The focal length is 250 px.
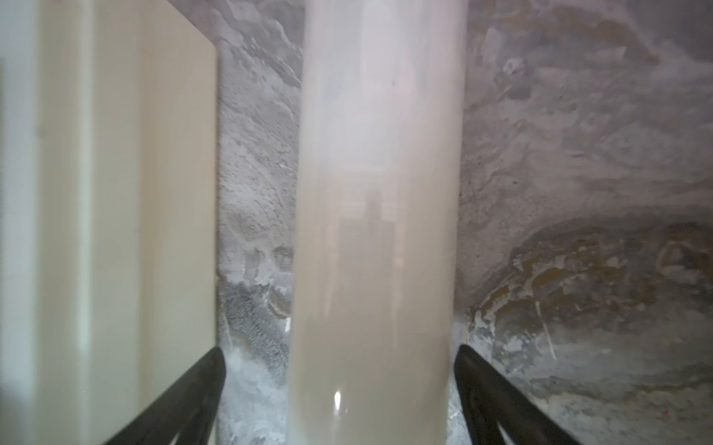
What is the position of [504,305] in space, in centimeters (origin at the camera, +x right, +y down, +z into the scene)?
(8.1, 4.0, 12.5)

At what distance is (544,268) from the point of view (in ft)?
0.396

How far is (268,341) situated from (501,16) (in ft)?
0.713

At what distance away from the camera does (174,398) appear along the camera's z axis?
70 mm

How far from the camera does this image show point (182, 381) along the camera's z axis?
0.247 ft

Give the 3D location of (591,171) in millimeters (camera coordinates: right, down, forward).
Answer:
(116, -21, 116)

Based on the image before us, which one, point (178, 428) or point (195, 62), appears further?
point (195, 62)

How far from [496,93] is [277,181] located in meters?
0.131

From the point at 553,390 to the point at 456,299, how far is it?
0.056m

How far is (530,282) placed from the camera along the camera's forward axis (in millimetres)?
122

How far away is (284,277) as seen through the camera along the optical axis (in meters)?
0.160

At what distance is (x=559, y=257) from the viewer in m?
0.119

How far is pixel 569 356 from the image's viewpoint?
117 mm

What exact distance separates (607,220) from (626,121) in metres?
0.042

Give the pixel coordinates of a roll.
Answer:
(378,193)

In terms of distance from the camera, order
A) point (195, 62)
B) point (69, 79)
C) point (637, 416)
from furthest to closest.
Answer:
point (195, 62)
point (637, 416)
point (69, 79)

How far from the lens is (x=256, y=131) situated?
16.7 cm

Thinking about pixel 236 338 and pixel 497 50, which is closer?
pixel 497 50
